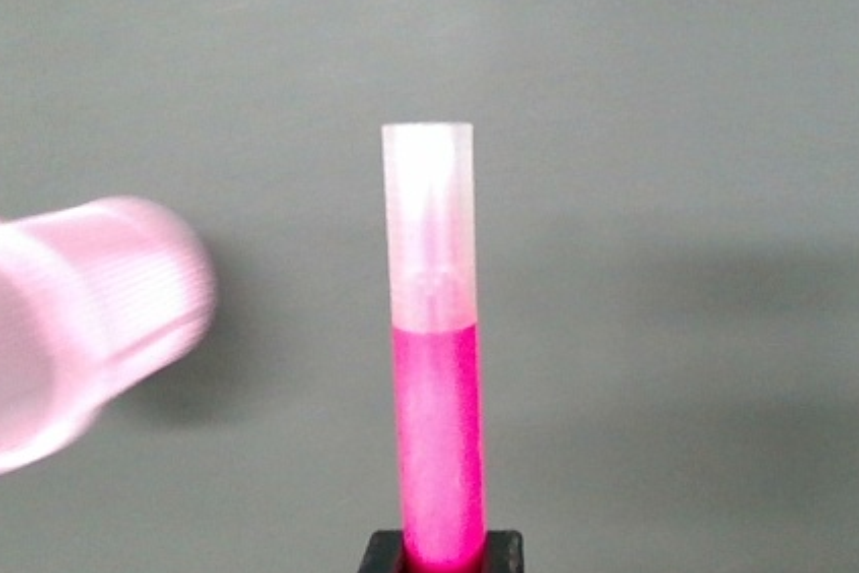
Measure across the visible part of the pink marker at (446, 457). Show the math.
Real span ≈ 1.5 cm
Edge pixels: (399, 459), (482, 456)
Apparent span = √((482 − 399)² + (459 − 456)²) = 83 px
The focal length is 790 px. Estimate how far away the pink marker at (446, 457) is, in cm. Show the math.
Distance from the camera = focal length × real span ÷ apparent span = 790 × 1.5 ÷ 83 = 14.3 cm
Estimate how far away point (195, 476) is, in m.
0.388
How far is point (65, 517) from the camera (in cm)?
39.9
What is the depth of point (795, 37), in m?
0.320
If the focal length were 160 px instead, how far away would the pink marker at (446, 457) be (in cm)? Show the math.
Distance from the camera = focal length × real span ÷ apparent span = 160 × 1.5 ÷ 83 = 2.9 cm
